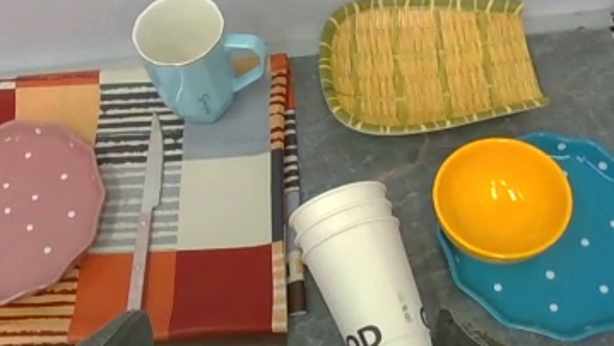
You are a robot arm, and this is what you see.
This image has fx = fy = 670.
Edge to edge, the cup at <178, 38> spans 113 millimeters.
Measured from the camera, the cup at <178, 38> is 625 millimeters away.
